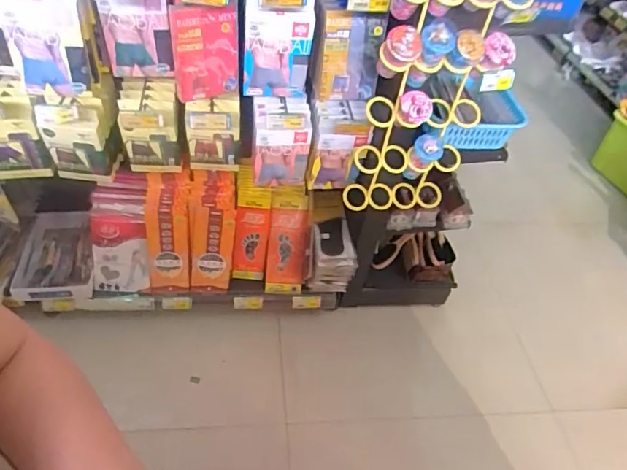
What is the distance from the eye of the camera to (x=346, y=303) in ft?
4.898

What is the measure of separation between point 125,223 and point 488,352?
3.754ft

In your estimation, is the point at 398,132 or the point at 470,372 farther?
the point at 470,372

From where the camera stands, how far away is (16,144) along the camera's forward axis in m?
1.030

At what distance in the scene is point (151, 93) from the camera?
111.1cm

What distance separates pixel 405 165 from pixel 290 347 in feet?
2.092

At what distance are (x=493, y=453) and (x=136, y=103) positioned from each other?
127.3 cm

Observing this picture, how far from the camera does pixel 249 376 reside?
1.320 metres

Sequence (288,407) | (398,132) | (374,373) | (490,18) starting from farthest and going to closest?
(374,373)
(288,407)
(398,132)
(490,18)

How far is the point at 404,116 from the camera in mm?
965

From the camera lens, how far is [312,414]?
1264 mm

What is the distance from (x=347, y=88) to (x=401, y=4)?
0.811 feet

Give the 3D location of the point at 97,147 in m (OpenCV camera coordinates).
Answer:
(-0.491, -0.197, 1.056)

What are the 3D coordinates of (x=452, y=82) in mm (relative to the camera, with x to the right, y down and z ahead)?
(362, -397, 1272)

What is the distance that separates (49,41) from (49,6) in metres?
0.063

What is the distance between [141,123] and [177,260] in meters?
0.421

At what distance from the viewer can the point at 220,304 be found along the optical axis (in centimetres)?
141.3

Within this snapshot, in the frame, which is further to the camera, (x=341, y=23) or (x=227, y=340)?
(x=227, y=340)

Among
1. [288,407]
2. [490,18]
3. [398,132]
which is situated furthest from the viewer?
[288,407]

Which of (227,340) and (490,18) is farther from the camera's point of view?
(227,340)

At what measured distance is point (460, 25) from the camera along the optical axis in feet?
3.022

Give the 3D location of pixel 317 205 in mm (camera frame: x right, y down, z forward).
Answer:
(12, -89, 1445)

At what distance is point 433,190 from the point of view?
1.216 meters
